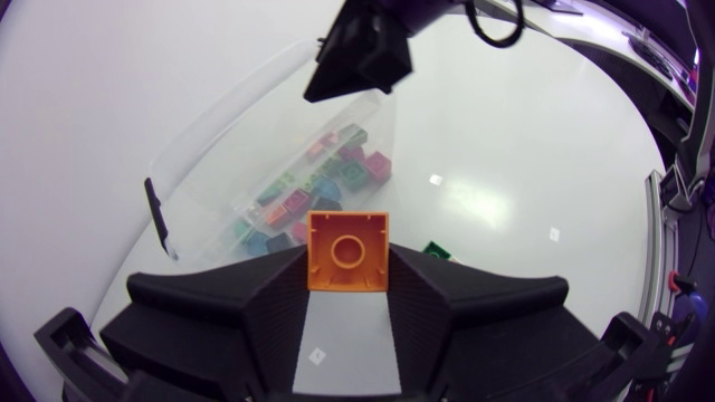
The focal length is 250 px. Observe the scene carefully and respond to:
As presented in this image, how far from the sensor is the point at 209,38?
416 mm

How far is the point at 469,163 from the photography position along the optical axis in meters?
0.347

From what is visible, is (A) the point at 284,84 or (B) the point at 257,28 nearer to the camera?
(A) the point at 284,84

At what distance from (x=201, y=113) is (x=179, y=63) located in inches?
9.96

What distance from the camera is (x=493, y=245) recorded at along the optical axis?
0.896 feet

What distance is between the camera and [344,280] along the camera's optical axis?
9.8cm

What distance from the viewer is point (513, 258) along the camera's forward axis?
25.5 cm

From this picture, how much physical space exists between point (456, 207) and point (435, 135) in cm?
13.4

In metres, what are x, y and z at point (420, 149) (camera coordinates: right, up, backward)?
(0.115, 0.052, -0.383)

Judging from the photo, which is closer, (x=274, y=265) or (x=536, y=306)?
(x=536, y=306)

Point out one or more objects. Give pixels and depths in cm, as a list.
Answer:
- orange duplo brick (348, 251): 10.1 cm

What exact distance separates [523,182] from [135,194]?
72.0 centimetres

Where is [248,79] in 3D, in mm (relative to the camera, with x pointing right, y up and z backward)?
(-128, 133, -292)

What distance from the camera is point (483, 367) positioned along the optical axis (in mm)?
30

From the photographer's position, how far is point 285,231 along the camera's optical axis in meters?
0.234

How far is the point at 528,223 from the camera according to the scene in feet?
0.894

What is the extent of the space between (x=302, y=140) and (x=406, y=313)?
35.5 cm
